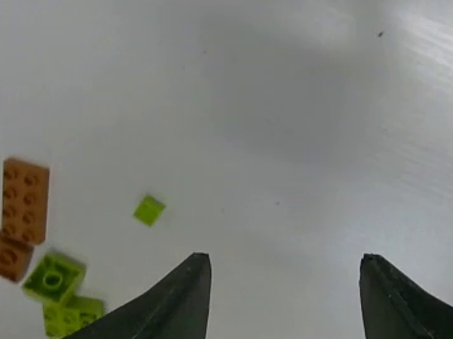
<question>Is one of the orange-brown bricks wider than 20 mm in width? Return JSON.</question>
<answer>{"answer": true}</answer>
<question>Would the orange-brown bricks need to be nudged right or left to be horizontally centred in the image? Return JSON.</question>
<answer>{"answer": "right"}</answer>
